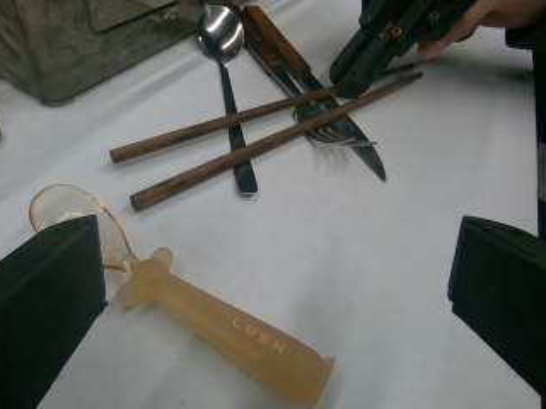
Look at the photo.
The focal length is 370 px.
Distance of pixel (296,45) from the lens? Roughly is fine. Approximately 31 centimetres.
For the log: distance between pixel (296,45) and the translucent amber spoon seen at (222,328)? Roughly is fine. Approximately 26 centimetres.
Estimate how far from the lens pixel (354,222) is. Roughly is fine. Roughly 19 centimetres from the viewpoint.
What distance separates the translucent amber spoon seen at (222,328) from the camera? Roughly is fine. I'd estimate 12 centimetres.
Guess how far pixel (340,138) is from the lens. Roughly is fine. It's about 23 centimetres away.
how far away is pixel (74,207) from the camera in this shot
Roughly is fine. 16 centimetres or so.
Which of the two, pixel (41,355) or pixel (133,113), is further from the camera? I think pixel (133,113).
